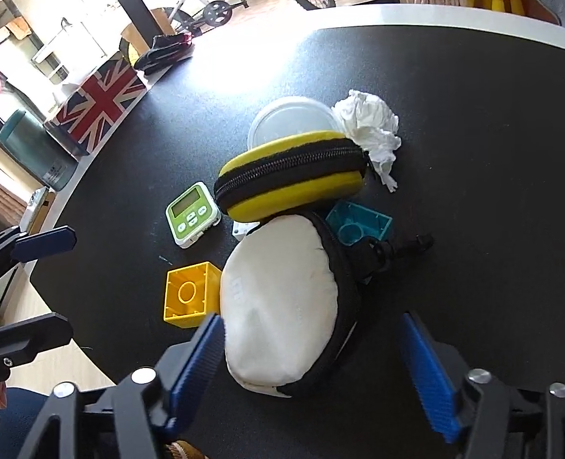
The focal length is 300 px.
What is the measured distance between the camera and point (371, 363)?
12.7cm

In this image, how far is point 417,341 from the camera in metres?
0.090

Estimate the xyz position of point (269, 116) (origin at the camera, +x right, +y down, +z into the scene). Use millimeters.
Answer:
(-8, -65, 165)

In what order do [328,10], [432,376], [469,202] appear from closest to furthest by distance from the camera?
[432,376], [469,202], [328,10]

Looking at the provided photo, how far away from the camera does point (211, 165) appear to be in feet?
0.817

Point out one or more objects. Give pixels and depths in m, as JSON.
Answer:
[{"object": "white pouch", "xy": [280, 310], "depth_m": 0.126}, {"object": "teal block", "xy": [358, 225], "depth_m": 0.142}, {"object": "yellow-and-black zip case", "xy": [292, 181], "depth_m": 0.120}]

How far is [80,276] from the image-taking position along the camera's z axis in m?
0.253

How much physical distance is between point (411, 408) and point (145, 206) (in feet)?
0.853

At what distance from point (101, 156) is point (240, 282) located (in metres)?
0.363

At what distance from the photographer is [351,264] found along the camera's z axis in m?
0.123

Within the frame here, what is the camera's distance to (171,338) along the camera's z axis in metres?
0.176

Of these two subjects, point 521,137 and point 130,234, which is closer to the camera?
point 521,137

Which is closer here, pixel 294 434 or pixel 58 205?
pixel 294 434

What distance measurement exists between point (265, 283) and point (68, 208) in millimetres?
368

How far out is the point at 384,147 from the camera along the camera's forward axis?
0.165m

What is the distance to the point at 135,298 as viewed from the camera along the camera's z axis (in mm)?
207

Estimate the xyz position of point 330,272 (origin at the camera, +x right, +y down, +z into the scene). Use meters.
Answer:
(0.020, 0.017, 0.120)

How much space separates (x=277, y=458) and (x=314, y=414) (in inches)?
1.25
